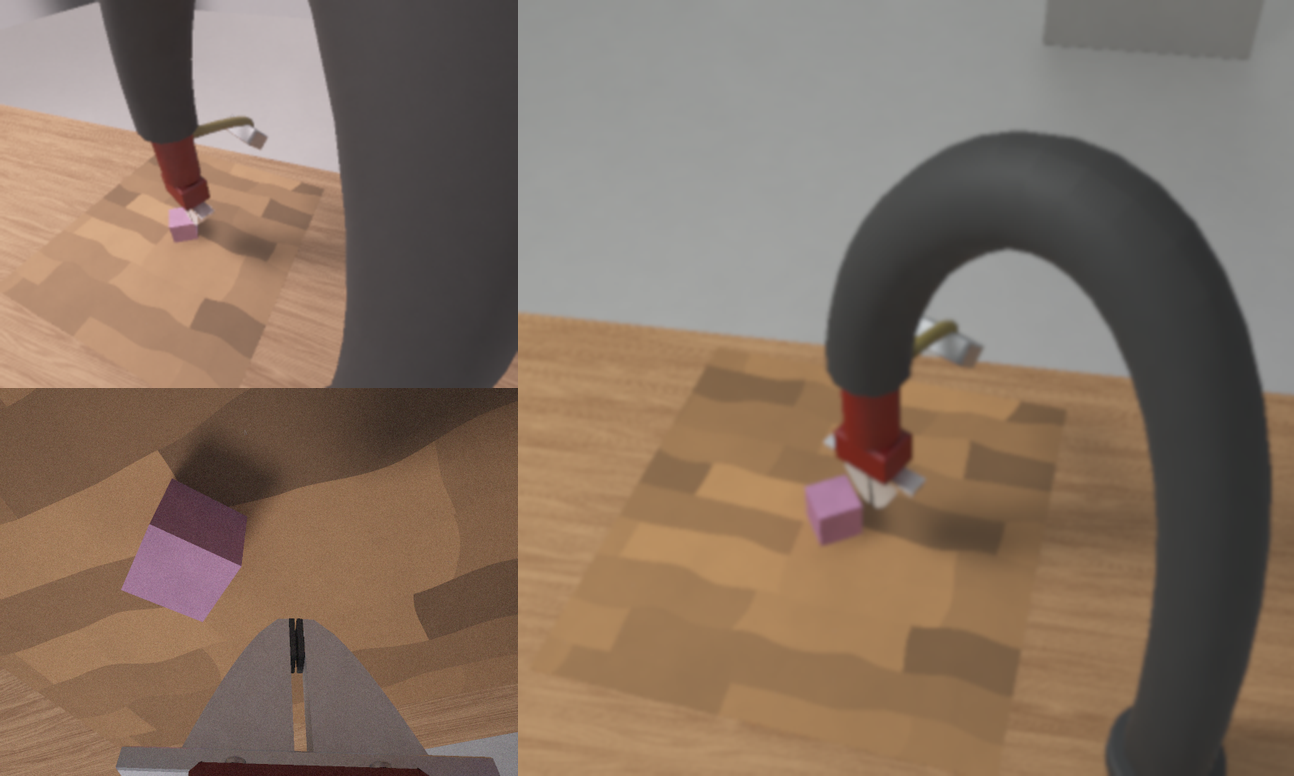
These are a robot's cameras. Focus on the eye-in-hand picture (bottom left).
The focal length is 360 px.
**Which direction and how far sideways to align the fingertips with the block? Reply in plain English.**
Roughly 0.043 m left.

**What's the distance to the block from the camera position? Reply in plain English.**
0.150 m, roughly.

